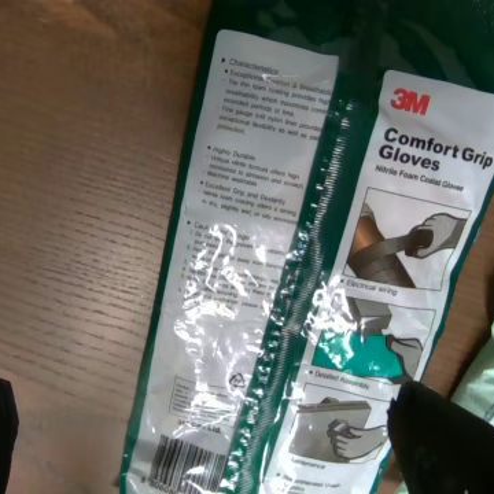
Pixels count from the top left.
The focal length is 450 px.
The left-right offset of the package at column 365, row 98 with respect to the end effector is 6.7 cm to the right.
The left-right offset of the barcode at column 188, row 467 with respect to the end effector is 0.5 cm to the left.
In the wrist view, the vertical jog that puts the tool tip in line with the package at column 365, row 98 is 4.8 cm up.
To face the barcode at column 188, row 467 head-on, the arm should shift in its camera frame down.
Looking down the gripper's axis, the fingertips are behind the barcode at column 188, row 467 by 8.5 cm.
